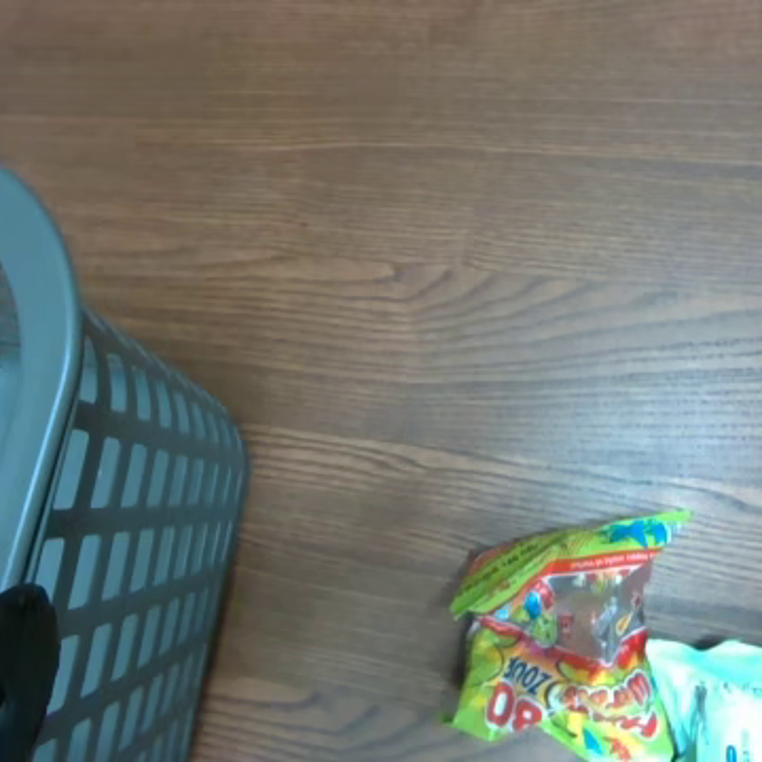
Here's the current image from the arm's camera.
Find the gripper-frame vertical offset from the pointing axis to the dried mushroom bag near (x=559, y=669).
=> Down: 0.240 meters
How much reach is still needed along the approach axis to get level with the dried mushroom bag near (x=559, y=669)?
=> About 0.202 meters
